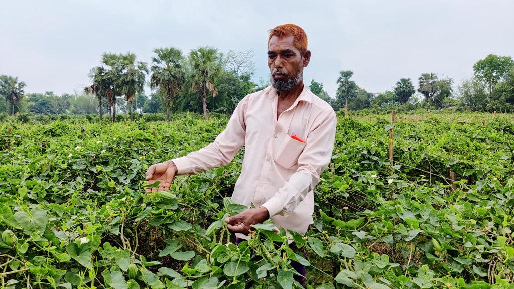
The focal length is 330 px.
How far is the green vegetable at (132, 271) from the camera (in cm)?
96.7
